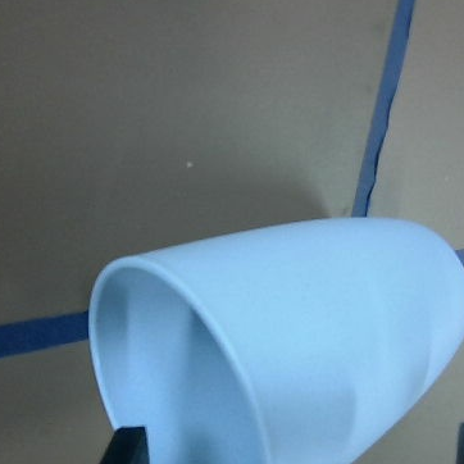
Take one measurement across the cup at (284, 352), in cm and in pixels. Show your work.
True span ≈ 7.0 cm
Edges: (190, 243), (366, 447)
Span in pixels = √((366 - 190)² + (447 - 243)²) = 269 px
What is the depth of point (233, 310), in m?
0.13
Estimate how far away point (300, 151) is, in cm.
20.4
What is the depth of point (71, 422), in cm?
19.1
